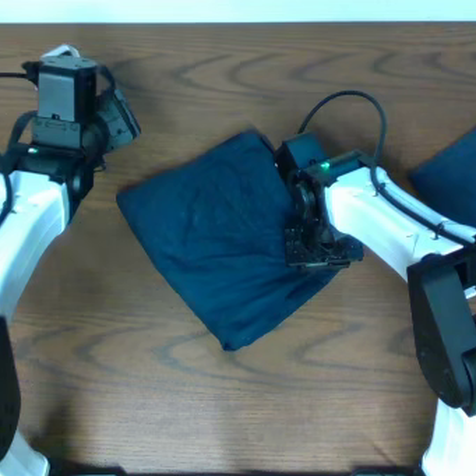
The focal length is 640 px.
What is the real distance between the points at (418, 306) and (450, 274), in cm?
3.9
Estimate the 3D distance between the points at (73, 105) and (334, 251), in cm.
38.5
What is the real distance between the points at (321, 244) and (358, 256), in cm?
6.8
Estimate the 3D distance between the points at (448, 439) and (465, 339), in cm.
16.3
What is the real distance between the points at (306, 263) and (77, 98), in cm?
37.5
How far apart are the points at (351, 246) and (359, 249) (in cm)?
1.1
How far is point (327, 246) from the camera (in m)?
0.80
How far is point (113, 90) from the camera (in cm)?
77.2
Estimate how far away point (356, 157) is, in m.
0.70
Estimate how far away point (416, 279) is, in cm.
50.0
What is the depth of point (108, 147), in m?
0.78
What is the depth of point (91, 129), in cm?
71.4
